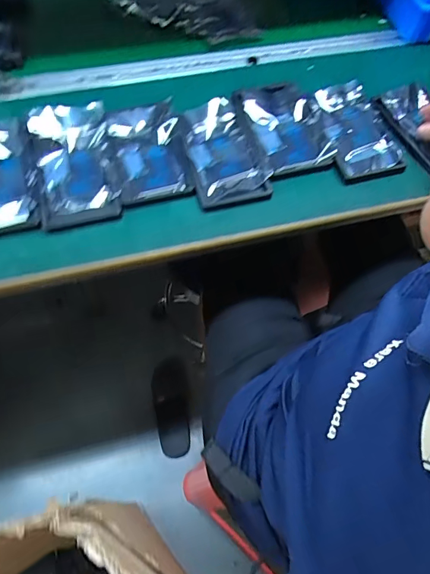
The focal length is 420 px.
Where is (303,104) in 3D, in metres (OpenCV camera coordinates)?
(0.124, -0.254, 0.585)

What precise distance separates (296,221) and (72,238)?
0.27 metres

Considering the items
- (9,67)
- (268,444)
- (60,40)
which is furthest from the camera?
(60,40)

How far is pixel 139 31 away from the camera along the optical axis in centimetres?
65.9

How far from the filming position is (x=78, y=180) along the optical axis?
0.52 metres

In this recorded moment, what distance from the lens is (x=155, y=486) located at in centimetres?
102.4

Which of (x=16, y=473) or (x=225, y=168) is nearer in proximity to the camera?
(x=225, y=168)

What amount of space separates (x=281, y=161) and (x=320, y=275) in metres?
0.38

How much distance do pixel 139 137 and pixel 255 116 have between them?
6.41 inches

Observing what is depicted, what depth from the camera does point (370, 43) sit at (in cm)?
66.8

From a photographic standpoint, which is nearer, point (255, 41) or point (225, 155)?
point (225, 155)

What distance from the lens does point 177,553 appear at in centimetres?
96.9

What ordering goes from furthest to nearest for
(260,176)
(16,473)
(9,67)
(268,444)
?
(16,473)
(9,67)
(260,176)
(268,444)

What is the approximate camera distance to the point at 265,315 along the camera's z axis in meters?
0.62

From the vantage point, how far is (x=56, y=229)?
19.36 inches

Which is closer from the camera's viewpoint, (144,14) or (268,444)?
(268,444)

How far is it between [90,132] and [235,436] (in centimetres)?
42.4

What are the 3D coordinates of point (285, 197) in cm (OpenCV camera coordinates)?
(9.1, -11.4, 53.5)

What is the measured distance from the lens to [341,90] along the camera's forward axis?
1.989ft

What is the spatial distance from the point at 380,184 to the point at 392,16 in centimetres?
36.1

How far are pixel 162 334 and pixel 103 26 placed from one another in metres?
0.80

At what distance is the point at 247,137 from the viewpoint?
56.6 cm

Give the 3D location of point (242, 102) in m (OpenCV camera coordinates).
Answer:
(0.039, -0.265, 0.602)
